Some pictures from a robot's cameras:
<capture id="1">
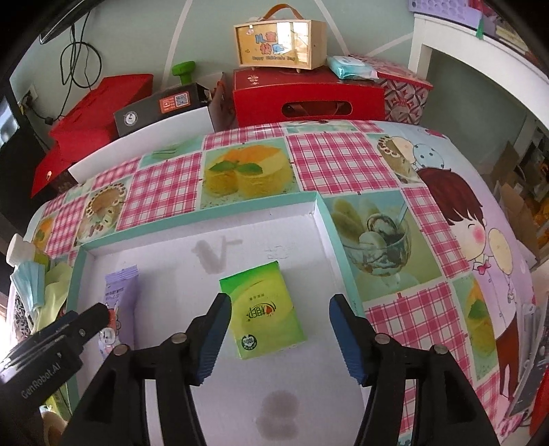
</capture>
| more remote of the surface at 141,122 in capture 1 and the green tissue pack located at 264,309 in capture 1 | the surface at 141,122 in capture 1 |
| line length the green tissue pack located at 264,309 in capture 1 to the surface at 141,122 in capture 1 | 15.9 inches |
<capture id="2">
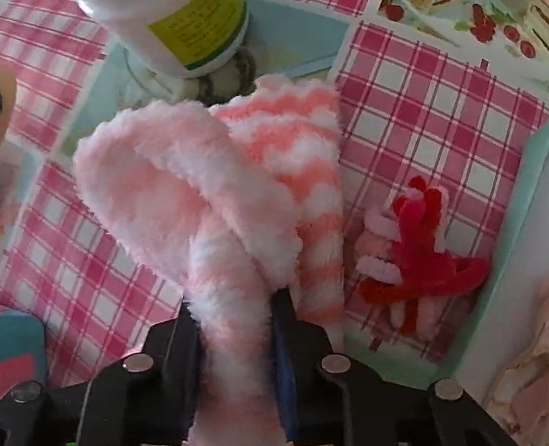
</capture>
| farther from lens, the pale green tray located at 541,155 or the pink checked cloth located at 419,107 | the pink checked cloth |
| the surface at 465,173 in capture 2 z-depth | 5.5 inches |
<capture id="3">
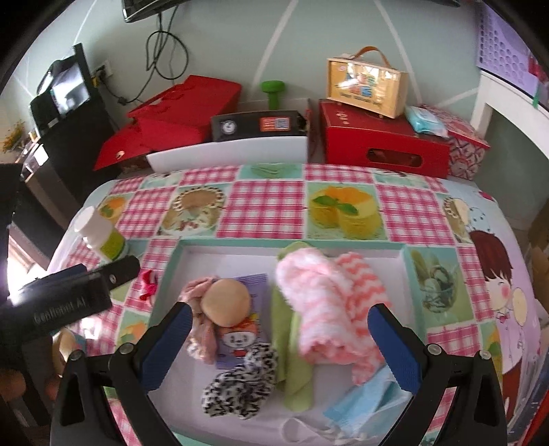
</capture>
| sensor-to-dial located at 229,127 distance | 15.1 inches |
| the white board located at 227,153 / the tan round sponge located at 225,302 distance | 13.5 inches |
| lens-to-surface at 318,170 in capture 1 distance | 9.6 inches |
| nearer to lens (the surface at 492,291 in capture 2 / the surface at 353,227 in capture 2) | the surface at 492,291 in capture 2 |
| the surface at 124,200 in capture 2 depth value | 4.5 inches |
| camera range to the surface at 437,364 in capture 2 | 5.2 inches |
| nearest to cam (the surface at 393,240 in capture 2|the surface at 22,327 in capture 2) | the surface at 393,240 in capture 2 |
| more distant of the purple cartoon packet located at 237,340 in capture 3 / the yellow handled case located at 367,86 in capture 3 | the yellow handled case |
